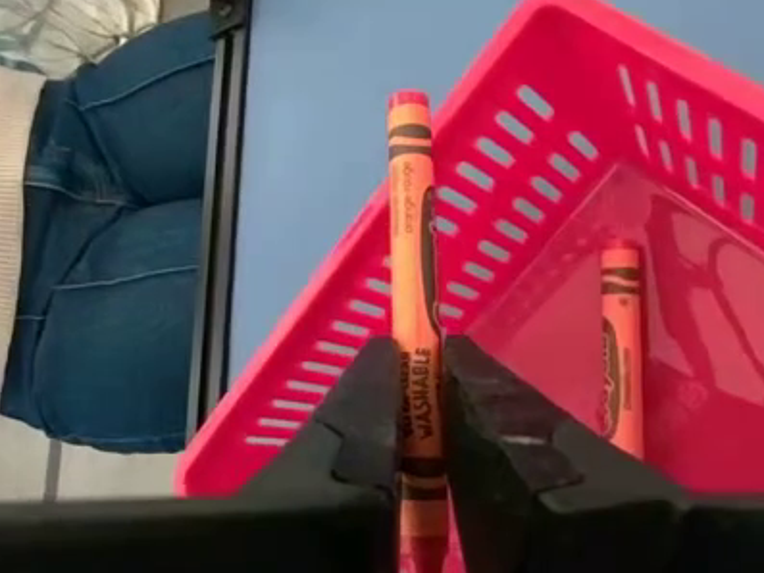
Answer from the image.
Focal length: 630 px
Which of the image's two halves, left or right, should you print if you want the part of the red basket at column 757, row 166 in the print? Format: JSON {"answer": "right"}
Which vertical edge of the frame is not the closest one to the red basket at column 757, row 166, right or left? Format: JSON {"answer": "left"}
